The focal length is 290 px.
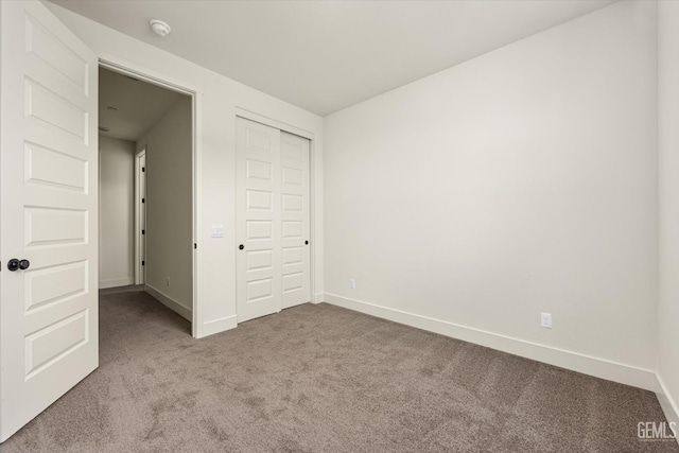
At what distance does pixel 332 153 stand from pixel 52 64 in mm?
2916

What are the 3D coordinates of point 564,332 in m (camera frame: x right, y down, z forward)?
(1.81, 0.85, 2.29)

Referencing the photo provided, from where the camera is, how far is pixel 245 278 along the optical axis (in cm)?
343

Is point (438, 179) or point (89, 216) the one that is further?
point (438, 179)

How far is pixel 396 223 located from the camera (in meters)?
3.41

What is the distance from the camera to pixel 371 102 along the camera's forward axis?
3.68m

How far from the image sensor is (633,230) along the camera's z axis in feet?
6.64

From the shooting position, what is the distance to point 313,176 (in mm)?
4215

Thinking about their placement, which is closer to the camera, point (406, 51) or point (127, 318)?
point (406, 51)

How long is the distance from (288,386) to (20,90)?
96.0 inches

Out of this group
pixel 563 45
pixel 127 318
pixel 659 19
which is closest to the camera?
pixel 659 19

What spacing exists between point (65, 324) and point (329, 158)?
330 cm

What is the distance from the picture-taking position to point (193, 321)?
9.52 ft

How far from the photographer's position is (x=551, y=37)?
2.35 m

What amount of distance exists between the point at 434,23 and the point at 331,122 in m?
2.08

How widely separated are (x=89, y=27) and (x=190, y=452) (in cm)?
312

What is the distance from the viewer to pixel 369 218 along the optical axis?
3697 millimetres

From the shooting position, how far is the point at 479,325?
276 cm

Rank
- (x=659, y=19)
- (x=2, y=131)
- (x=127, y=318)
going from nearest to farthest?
(x=2, y=131)
(x=659, y=19)
(x=127, y=318)

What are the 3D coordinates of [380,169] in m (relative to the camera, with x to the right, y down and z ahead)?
(0.51, -0.72, 3.57)

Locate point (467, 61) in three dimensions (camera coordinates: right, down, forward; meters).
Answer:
(1.27, -1.64, 2.83)

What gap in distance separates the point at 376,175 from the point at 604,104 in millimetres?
2138

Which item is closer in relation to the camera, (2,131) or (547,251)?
(2,131)
